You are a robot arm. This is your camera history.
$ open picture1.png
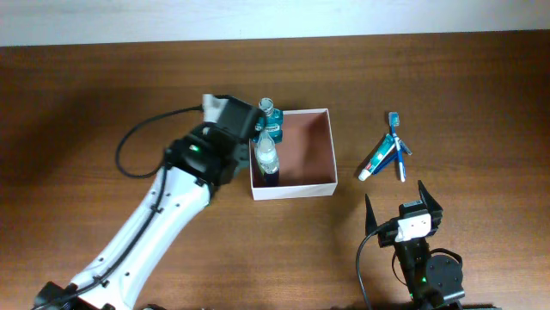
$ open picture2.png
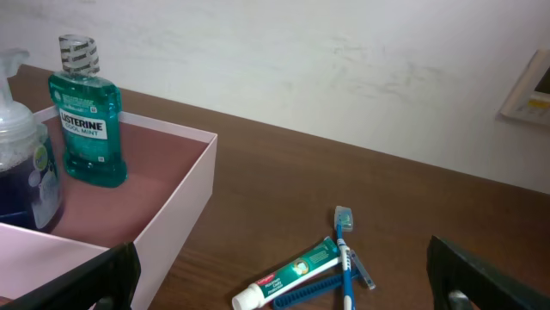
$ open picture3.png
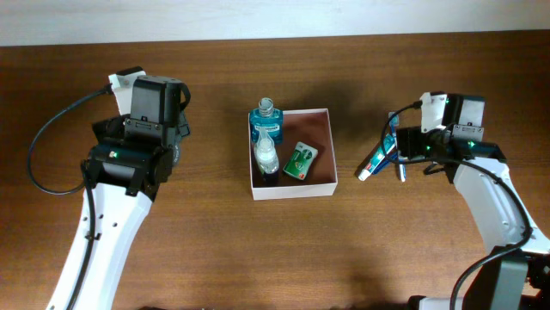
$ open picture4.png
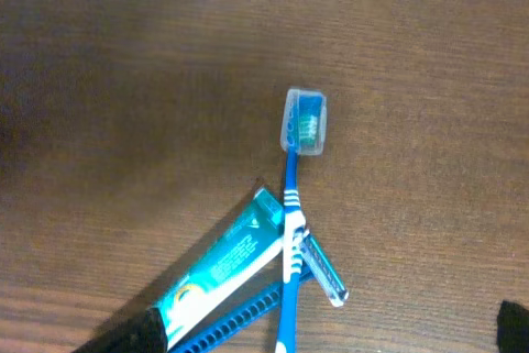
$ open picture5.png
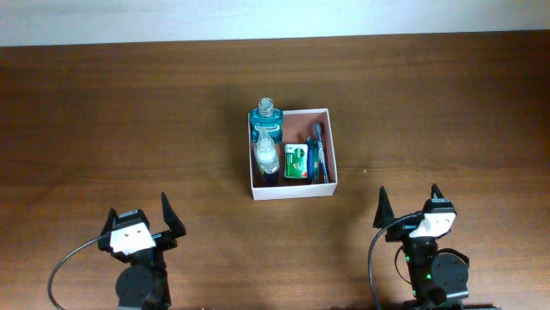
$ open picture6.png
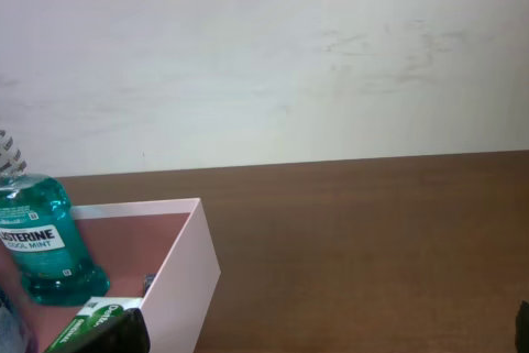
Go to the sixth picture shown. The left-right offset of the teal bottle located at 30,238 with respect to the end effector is 25 centimetres to the left.
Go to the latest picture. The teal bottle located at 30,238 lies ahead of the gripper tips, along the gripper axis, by 19 centimetres.
